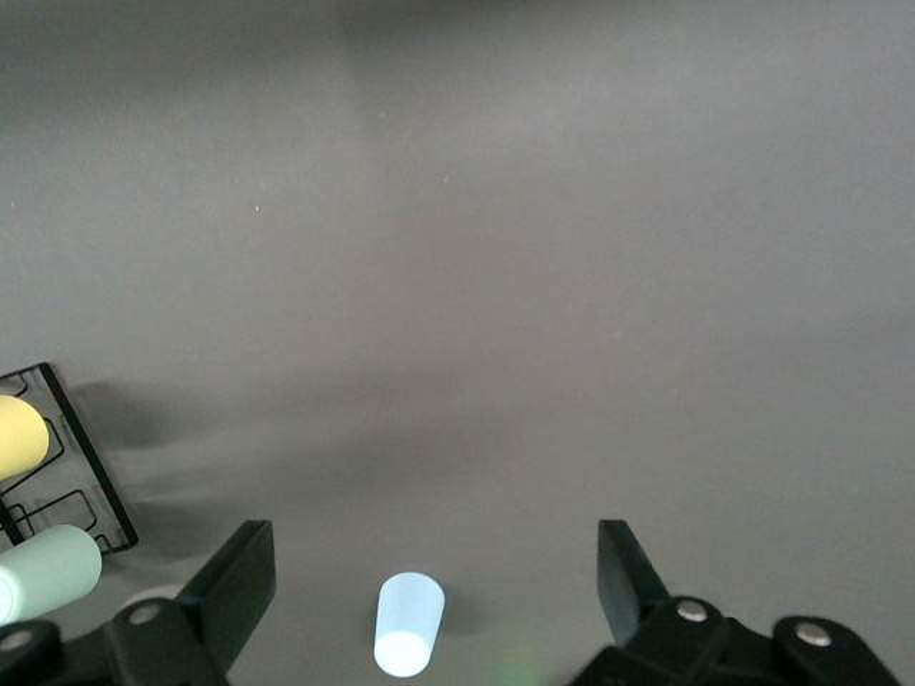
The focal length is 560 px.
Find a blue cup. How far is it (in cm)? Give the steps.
Position in the image: (409, 625)
Edge pixels: (376, 618), (438, 631)
Apparent span = sqrt((438 - 376)**2 + (631 - 618)**2) = 63 px
Actual span ~ 6.7 cm
Distance = focal length * actual span / apparent span = 560 * 6.7 / 63 = 59.6 cm
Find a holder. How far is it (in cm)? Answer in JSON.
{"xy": [86, 473], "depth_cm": 60.9}
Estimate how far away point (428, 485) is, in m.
0.608
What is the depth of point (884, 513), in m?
0.608
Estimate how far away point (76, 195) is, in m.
0.532
